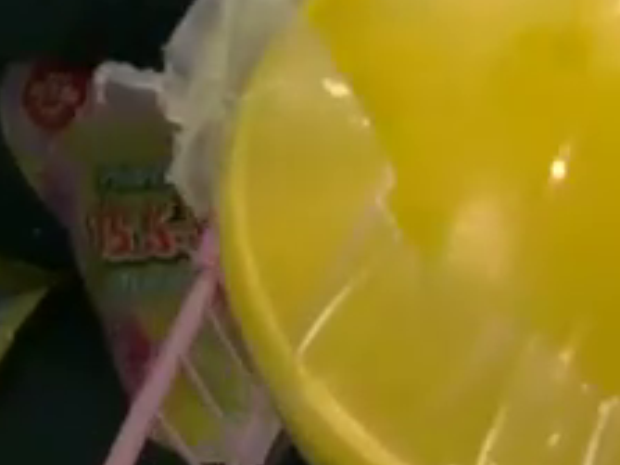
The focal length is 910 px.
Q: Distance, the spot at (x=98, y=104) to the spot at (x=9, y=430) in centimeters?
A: 22.4 cm
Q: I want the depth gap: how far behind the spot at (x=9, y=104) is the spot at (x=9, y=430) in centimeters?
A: 9.5 cm
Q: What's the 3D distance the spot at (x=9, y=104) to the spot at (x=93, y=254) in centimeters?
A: 7.9 cm
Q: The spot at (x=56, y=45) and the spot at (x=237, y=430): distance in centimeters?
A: 20.3 cm
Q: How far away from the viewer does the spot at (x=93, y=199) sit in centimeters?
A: 46.8 cm
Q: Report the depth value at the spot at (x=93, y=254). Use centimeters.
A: 48.2 cm
